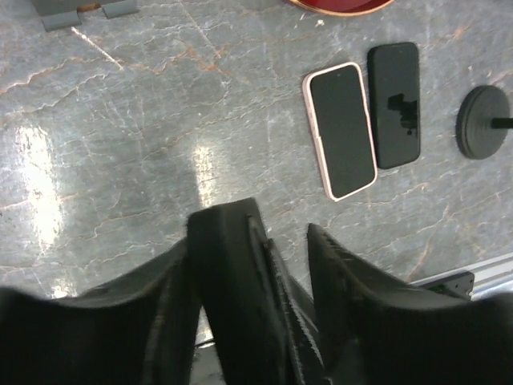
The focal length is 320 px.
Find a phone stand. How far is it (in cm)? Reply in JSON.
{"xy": [483, 122], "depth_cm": 46.3}
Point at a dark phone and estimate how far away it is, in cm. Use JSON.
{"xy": [393, 63], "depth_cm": 37.5}
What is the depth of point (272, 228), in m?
0.363
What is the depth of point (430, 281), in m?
0.513
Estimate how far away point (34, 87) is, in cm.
24.3
